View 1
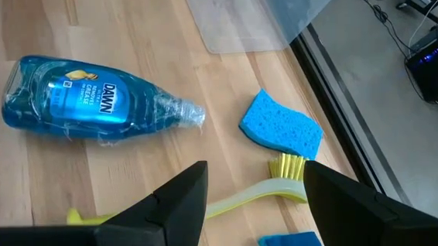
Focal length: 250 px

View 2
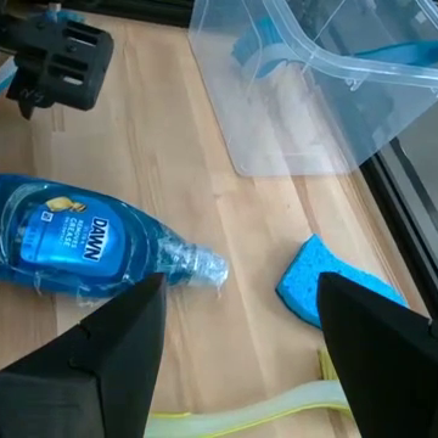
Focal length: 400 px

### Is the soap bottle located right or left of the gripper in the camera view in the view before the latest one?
left

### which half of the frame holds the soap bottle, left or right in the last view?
left

